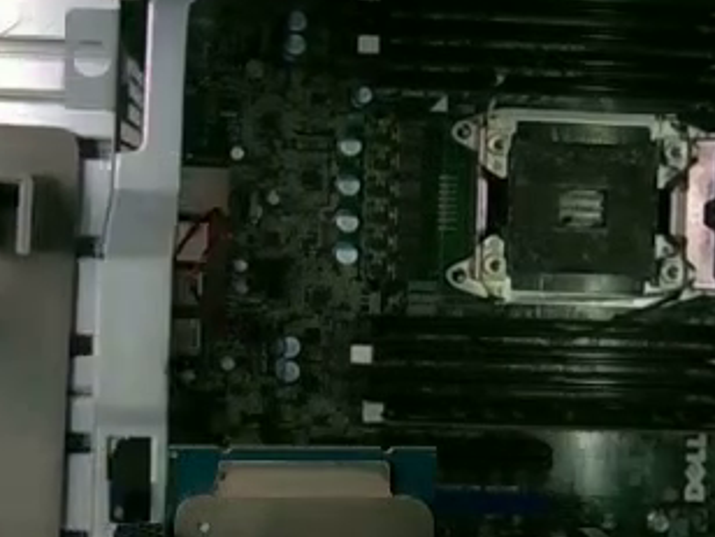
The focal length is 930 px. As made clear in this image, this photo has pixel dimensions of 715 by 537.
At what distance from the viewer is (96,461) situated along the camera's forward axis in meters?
0.203

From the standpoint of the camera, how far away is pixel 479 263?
0.364 meters

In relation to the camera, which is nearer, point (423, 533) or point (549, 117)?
point (423, 533)

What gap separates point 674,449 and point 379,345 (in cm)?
12.4

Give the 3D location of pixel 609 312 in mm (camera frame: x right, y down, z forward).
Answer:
(97, 17, 374)

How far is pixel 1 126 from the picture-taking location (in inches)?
13.83

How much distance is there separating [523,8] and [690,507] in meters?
0.206

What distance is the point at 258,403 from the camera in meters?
0.358

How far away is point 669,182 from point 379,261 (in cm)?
11.7

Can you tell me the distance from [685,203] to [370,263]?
4.83 inches

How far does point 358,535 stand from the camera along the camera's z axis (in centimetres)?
15.4

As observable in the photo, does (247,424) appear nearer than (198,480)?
No

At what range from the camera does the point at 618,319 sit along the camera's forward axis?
1.229 ft

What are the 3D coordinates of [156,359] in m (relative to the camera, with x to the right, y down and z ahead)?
(-0.044, 0.020, 0.202)

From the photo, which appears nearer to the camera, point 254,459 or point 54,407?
point 254,459

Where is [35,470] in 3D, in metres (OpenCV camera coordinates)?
(-0.128, 0.081, 0.361)

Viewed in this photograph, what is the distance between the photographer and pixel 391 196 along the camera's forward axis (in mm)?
359

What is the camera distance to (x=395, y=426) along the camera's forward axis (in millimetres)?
358

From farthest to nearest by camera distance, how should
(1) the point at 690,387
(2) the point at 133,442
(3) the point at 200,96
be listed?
1. (1) the point at 690,387
2. (3) the point at 200,96
3. (2) the point at 133,442

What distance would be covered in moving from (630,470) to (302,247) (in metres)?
0.155

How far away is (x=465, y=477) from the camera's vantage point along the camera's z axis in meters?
0.370

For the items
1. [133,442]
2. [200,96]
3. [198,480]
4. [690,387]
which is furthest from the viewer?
[690,387]
